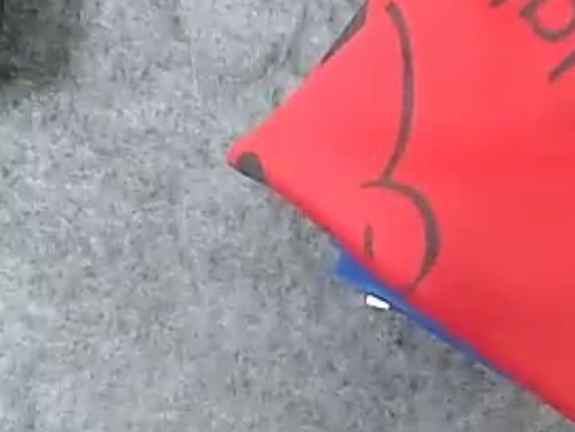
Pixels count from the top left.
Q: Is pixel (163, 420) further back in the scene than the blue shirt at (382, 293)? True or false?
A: true
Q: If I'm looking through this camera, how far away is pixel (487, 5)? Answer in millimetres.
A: about 218 millimeters
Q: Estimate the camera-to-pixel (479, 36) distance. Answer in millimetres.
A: about 216 millimeters
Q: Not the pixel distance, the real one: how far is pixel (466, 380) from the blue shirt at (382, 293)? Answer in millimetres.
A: about 55 millimeters
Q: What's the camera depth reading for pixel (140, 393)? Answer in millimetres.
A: about 257 millimeters
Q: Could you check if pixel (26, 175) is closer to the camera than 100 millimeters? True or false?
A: false
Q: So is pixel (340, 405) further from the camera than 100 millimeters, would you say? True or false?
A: true
